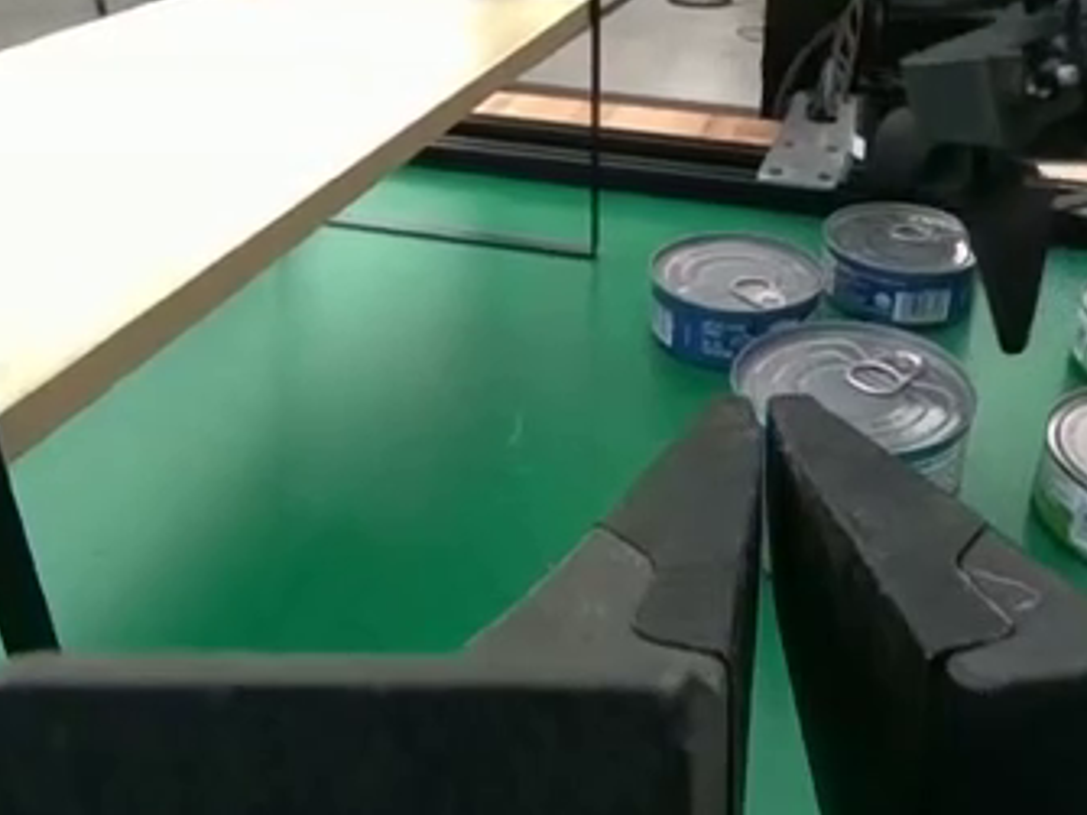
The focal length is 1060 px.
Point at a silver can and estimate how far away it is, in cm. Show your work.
Pixel: (877, 375)
Edges: (753, 344), (968, 428)
Size in pixels = √((968 - 753)² + (428 - 344)²) = 231 px
Actual size ≈ 8.5 cm
Distance from the camera = focal length × actual size / size in pixels = 1060 × 8.5 / 231 = 39.0 cm
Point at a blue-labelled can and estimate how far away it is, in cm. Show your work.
Pixel: (734, 280)
Edges: (653, 300), (819, 300)
Size in pixels = 819 - 653 = 166 px
Actual size ≈ 7.8 cm
Distance from the camera = focal length × actual size / size in pixels = 1060 × 7.8 / 166 = 49.8 cm
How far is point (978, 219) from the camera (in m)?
0.434
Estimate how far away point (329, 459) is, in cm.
42.7
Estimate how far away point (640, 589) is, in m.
0.065
